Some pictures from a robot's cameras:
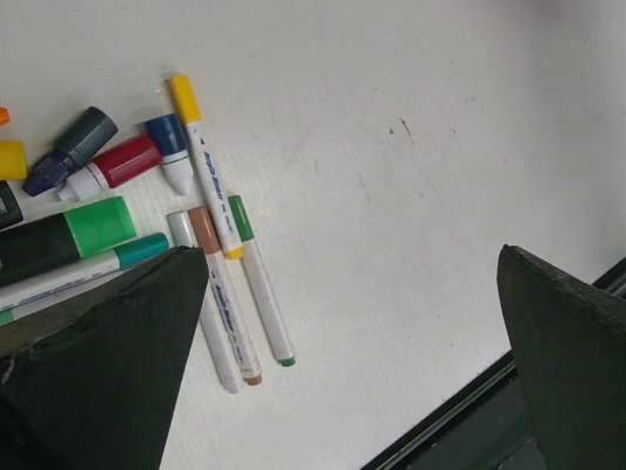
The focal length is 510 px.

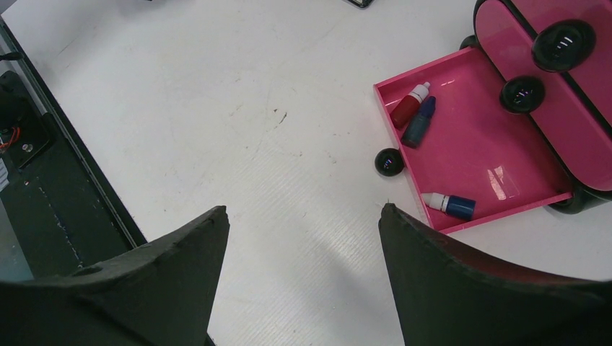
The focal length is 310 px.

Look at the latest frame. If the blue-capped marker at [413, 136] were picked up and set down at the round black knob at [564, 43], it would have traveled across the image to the right.
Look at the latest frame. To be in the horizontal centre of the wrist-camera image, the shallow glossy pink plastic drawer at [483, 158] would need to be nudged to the left.
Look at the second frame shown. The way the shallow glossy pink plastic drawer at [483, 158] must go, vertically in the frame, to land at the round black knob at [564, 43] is up.
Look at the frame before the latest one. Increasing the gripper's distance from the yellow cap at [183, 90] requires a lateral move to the right.
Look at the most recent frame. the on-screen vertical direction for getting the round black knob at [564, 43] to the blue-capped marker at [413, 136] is down
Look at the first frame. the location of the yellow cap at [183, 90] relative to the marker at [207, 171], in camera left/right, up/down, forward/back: 1cm to the left, 5cm up and 0cm back
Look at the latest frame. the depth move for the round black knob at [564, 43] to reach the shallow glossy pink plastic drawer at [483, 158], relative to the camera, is farther
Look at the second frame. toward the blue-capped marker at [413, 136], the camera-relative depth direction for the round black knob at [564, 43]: farther
